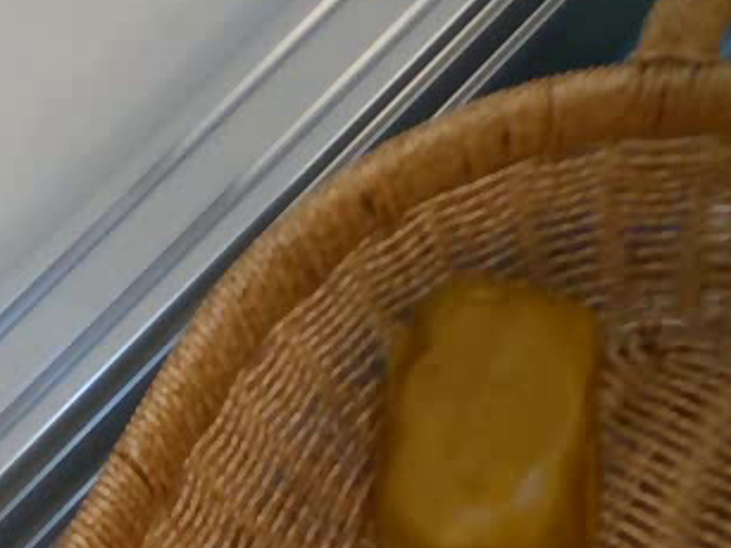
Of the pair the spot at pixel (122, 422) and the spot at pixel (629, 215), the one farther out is the spot at pixel (122, 422).
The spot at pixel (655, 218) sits 16 inches from the camera.
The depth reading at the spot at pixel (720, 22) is 14 inches.
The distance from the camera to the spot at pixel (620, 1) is 25 inches.
